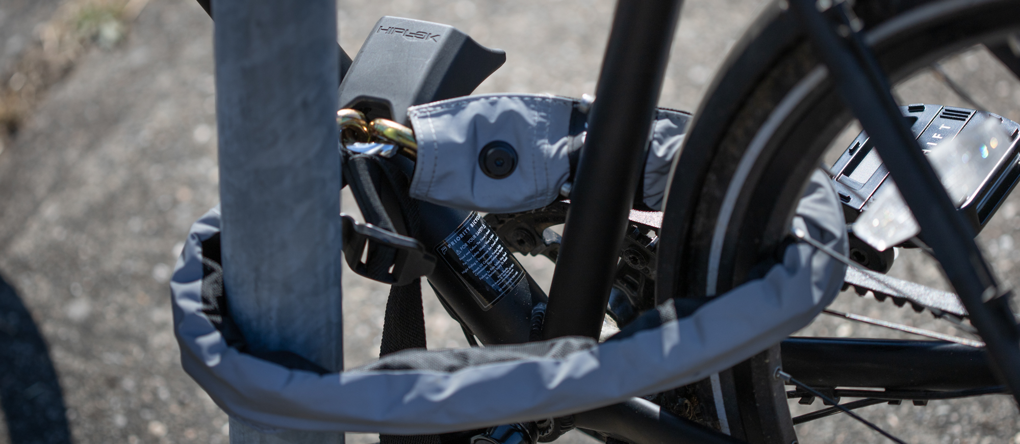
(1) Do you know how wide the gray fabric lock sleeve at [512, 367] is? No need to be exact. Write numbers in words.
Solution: Forty-two millimetres
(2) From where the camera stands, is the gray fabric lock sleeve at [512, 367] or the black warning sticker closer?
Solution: The gray fabric lock sleeve
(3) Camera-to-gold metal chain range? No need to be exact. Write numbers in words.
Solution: Seven hundred nine millimetres
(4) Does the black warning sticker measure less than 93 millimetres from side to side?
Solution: Yes
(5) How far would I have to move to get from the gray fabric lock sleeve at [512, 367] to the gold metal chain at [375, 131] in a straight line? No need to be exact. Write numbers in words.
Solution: Two hundred four millimetres
